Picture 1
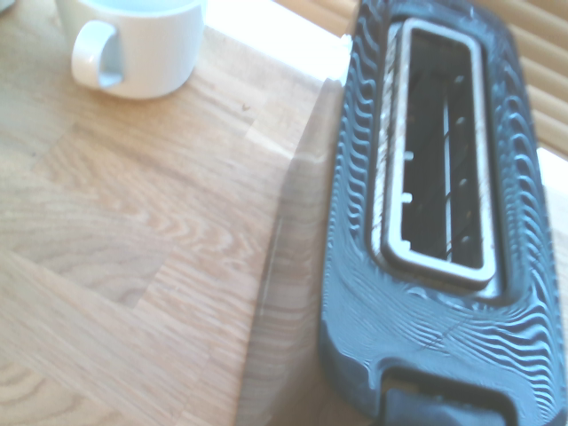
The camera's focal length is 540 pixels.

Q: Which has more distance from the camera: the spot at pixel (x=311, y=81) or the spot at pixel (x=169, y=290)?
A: The spot at pixel (x=311, y=81)
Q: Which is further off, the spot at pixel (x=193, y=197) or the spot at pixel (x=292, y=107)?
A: The spot at pixel (x=292, y=107)
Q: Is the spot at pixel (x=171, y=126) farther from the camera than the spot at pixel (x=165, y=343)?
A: Yes
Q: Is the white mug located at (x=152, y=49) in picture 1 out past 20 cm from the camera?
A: Yes
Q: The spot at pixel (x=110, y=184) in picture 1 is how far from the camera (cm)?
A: 32.7 cm
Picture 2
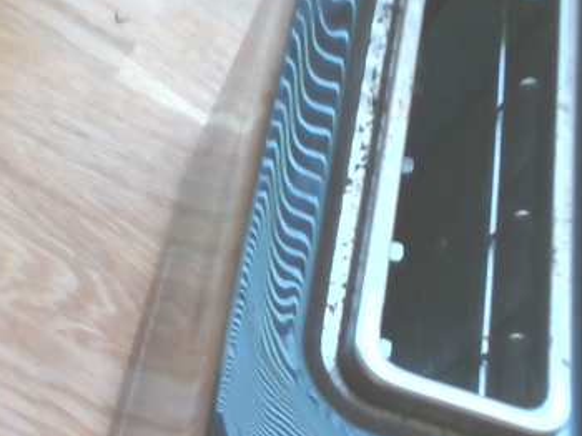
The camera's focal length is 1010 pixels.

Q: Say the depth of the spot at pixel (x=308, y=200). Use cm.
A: 17.1 cm
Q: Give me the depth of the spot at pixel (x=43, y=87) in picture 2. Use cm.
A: 33.9 cm
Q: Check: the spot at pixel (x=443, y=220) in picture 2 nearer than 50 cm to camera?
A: Yes
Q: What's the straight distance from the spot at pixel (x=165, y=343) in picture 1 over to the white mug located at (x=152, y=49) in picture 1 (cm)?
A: 17.4 cm
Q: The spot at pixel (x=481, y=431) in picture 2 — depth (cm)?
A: 16.0 cm
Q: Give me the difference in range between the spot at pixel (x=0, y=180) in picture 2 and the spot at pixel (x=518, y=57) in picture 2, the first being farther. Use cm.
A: 8.9 cm
